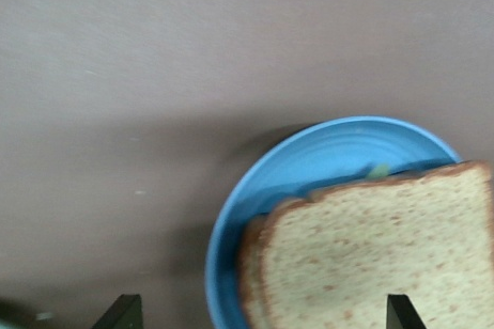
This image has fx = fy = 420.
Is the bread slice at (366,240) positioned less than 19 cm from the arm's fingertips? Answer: yes
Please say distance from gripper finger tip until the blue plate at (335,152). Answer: ~5.2 in
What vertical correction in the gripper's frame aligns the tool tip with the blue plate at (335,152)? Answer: up by 1.9 in
